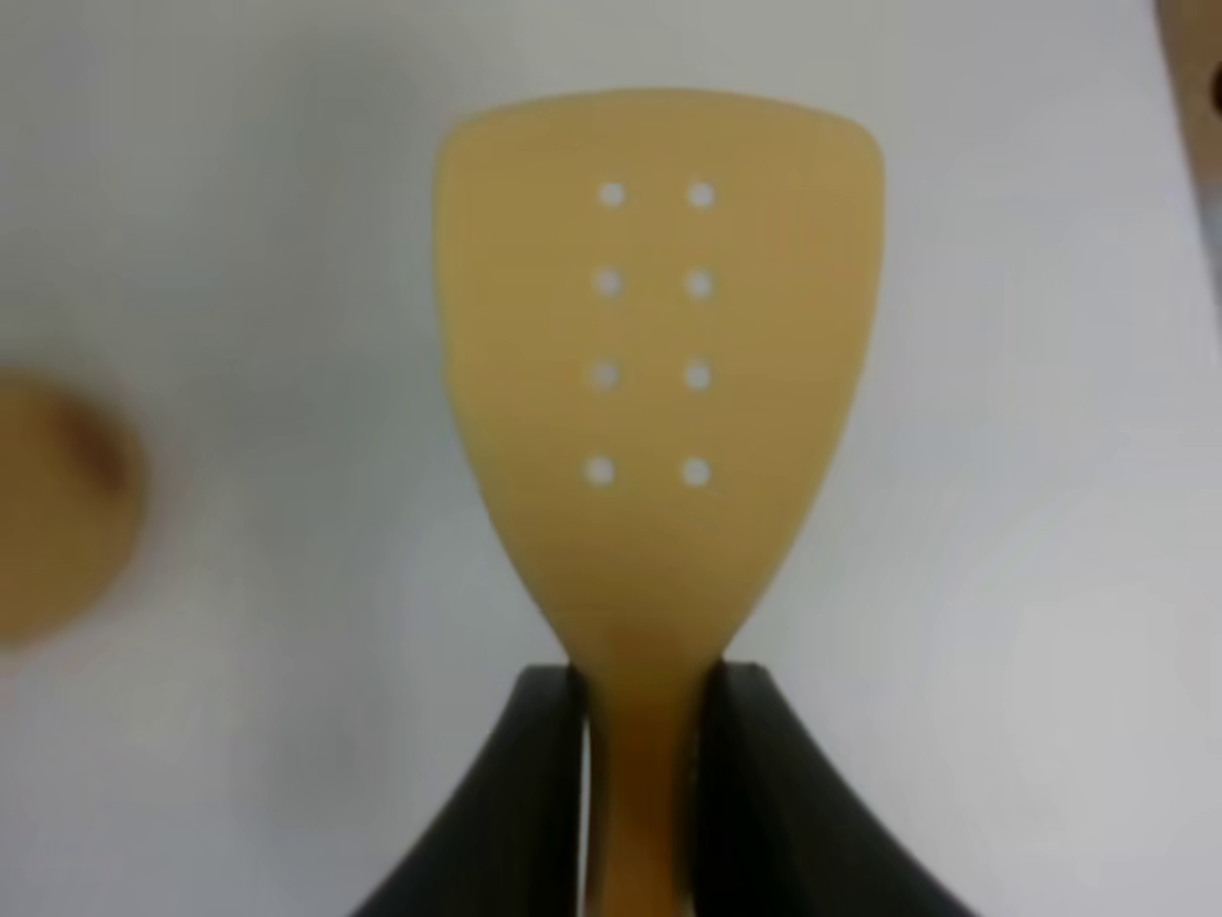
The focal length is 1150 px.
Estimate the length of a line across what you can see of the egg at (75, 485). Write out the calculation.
Physical span ≈ 5.1 cm
Edge pixels: (75, 390), (75, 619)
Apparent span = 619 − 390 = 229 px
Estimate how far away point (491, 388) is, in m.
0.116
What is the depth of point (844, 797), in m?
0.092
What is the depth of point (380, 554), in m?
0.261
